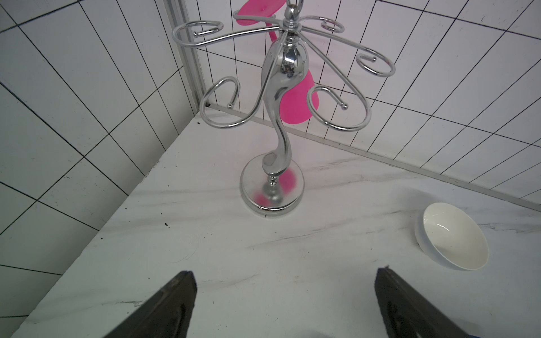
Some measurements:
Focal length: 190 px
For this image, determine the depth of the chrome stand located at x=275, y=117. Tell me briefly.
Looks like 27.8 centimeters.
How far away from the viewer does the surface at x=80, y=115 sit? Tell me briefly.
Depth: 30.2 centimeters.
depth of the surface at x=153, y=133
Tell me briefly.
44.9 centimeters or so.
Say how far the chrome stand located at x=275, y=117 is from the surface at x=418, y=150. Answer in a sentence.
That's roughly 43.5 centimeters.
